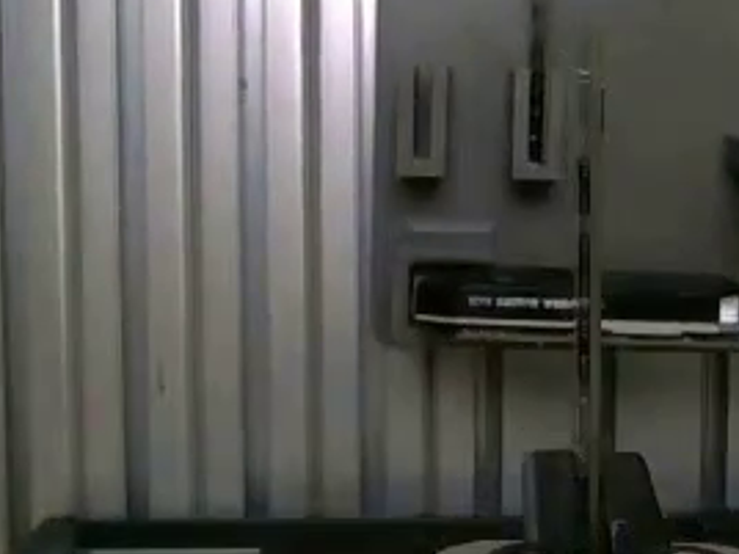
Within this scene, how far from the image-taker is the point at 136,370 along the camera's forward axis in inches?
15.20

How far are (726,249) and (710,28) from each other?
7.4 centimetres

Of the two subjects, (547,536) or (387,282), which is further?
(387,282)

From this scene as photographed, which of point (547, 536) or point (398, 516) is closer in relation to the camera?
point (547, 536)

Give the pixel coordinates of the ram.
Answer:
(583, 277)

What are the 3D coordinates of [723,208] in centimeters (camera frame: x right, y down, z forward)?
(11.9, -2.3, 35.4)

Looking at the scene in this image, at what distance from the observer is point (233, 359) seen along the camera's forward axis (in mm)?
383

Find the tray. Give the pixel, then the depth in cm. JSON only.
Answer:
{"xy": [478, 1], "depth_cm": 35.0}

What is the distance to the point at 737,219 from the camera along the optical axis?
0.354 meters

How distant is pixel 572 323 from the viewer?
0.955 feet

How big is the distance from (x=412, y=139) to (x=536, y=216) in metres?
0.052

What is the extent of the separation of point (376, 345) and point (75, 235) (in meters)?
0.108

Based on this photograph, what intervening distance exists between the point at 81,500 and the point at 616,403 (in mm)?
187

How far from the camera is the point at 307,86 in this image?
0.367 m

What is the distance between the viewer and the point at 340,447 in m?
0.385

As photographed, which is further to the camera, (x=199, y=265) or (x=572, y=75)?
(x=199, y=265)

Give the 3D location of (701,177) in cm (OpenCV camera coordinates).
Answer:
(11.1, -3.3, 35.3)

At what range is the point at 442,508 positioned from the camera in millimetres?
386

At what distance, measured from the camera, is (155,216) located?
377 mm
